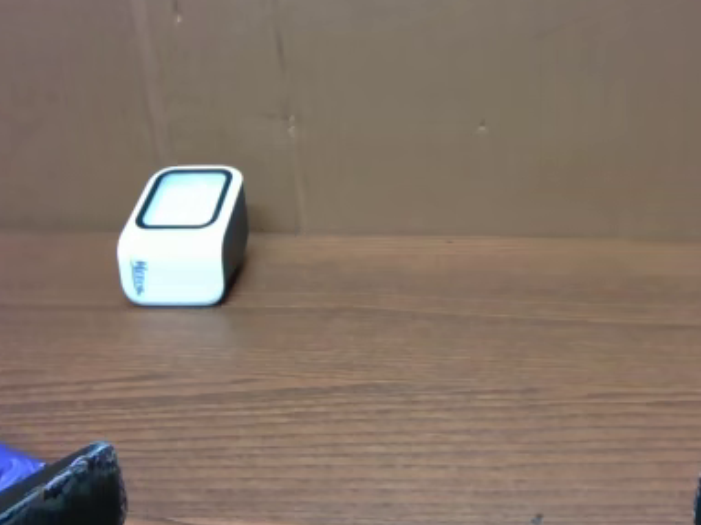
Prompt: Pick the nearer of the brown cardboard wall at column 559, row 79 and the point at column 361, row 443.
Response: point at column 361, row 443

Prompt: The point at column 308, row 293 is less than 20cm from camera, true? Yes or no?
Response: no

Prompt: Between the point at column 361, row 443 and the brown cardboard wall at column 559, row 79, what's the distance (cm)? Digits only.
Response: 39.1

